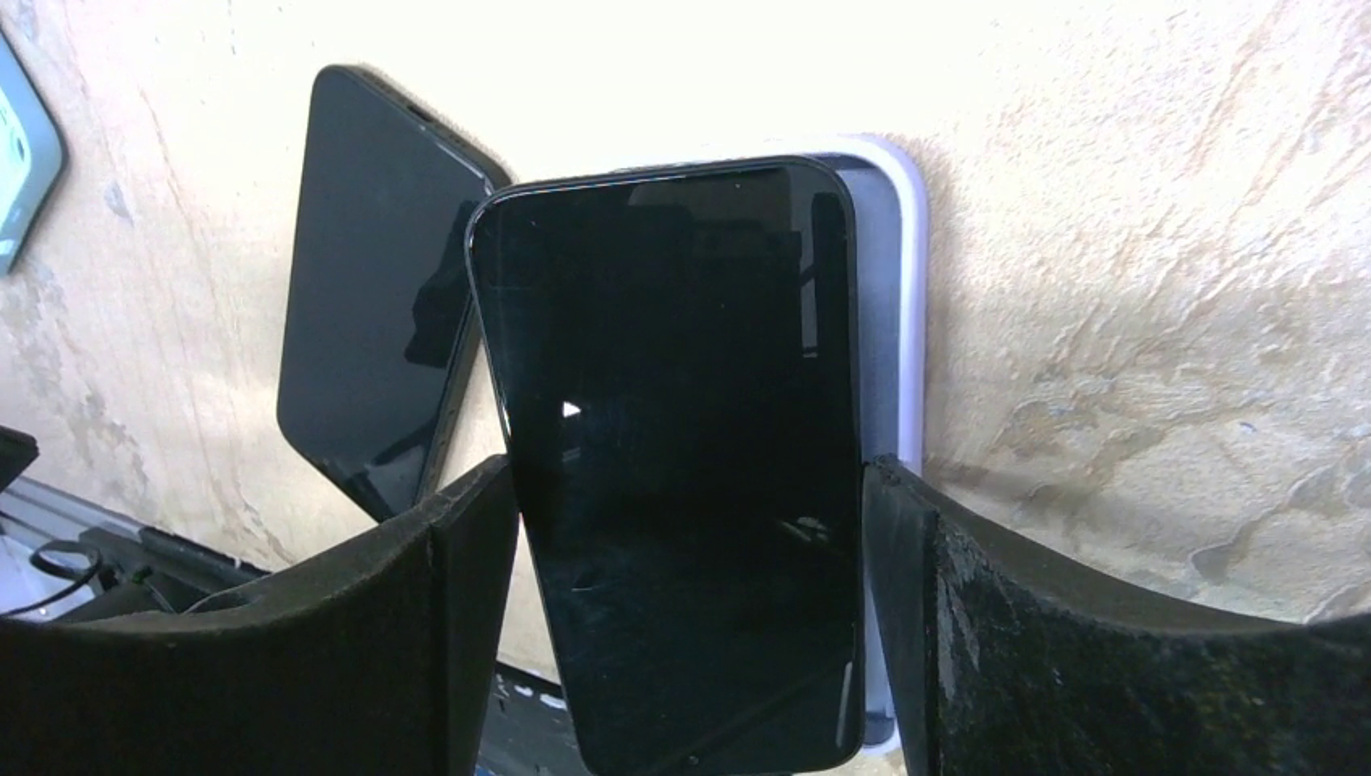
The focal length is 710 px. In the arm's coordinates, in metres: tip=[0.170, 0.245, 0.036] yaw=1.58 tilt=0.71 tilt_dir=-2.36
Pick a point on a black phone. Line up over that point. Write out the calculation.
Black phone: at (379, 351)
Where the gripper would land: (691, 471)
Offset right in the image ~ -0.123 m
Offset up in the image ~ -0.001 m
Image right, in the arm's axes = (cos(yaw), sin(yaw)) = (cos(1.58), sin(1.58)) = (-0.009, 1.000)
Image up, in the arm's axes = (-sin(yaw), cos(yaw)) = (-1.000, -0.009)
Move = offset right * image right + offset up * image up = -0.123 * (-0.009, 1.000) + (-0.001) * (-1.000, -0.009) = (0.002, -0.123) m
New position = tip + move = (0.170, 0.245) + (0.002, -0.123) = (0.172, 0.122) m
Distance to move = sqrt(0.002**2 + (-0.123)**2) = 0.123 m
Lined up already (within 0.02 m)? 0.123 >= 0.02, so no
